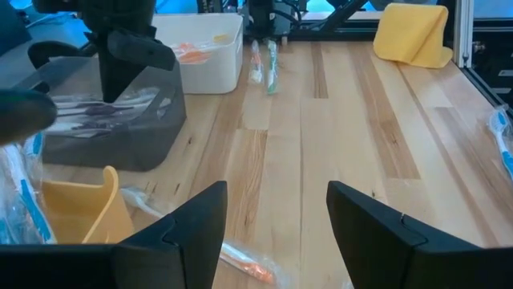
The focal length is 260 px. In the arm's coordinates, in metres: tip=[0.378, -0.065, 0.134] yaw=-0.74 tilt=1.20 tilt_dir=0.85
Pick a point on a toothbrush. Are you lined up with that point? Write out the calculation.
Toothbrush: pixel (498, 124)
Where the gripper would land if lowered straight down: below the picture
Error right in the picture ≈ 0.283 m
Error up in the picture ≈ 0.189 m
Picture right, in the arm's axes = (cos(yaw), sin(yaw)) = (cos(-0.74), sin(-0.74)) = (0.738, -0.674)
Picture up, in the arm's axes = (-sin(yaw), cos(yaw)) = (0.674, 0.738)
Move = error right × picture right + error up × picture up = 0.283 × (0.738, -0.674) + 0.189 × (0.674, 0.738) = (0.336, -0.051) m
Goal = tip + move = (0.378, -0.065) + (0.336, -0.051) = (0.714, -0.116) m
Length of the move = √(0.336² + (-0.051)²) = 0.340 m
Lined up (within 0.02 m)? 0.340 ≥ 0.02, so no
